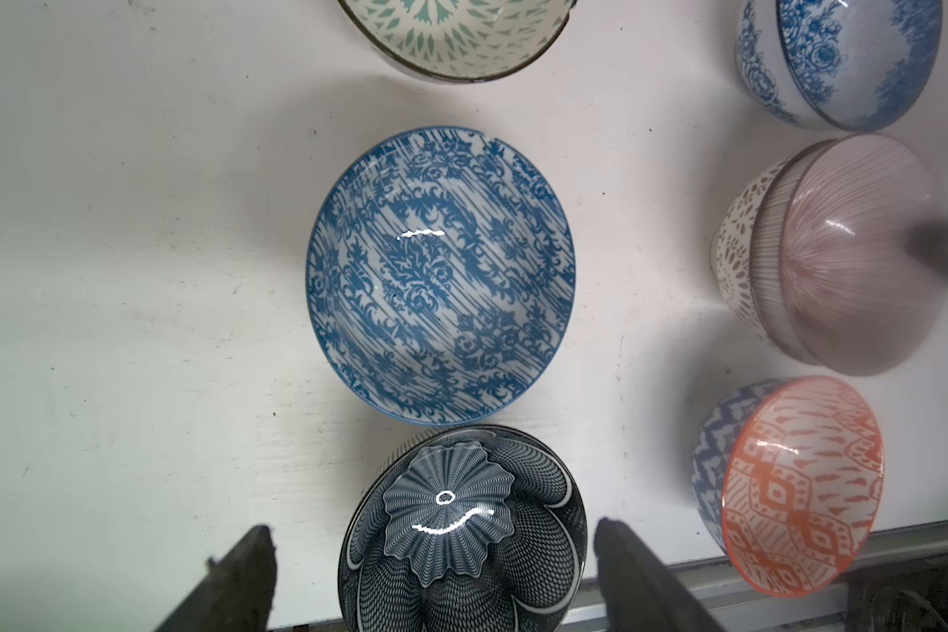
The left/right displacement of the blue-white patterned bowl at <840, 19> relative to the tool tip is 248 mm right.
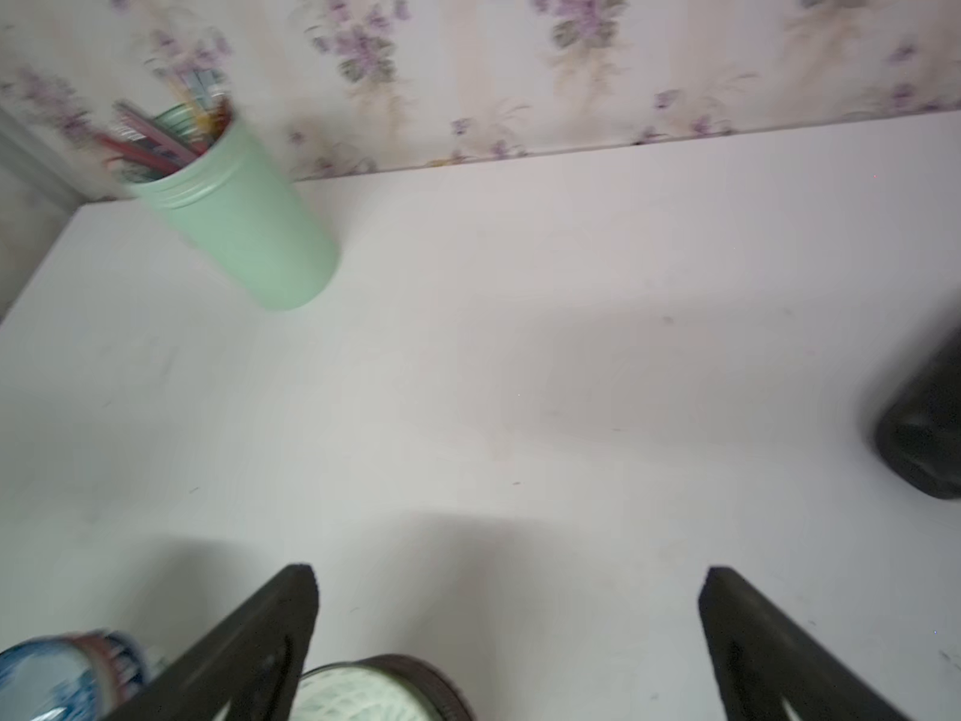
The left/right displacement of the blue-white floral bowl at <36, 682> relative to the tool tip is 285 mm left.
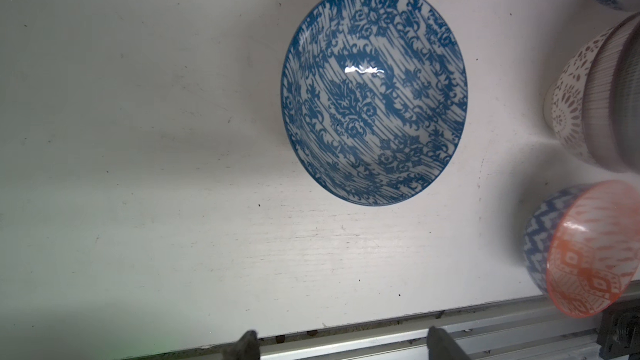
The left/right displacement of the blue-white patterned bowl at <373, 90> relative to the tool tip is 20 mm right.
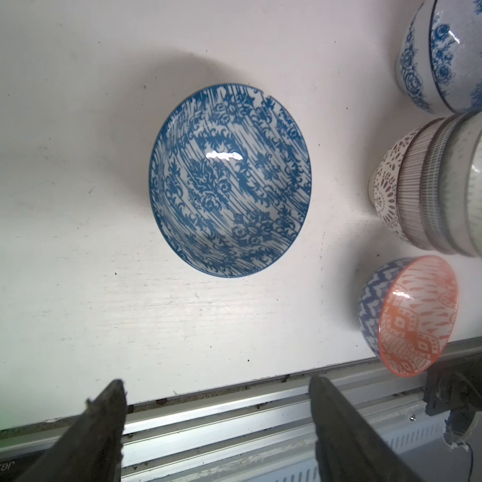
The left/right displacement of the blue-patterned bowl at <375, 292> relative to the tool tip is 149 mm right.
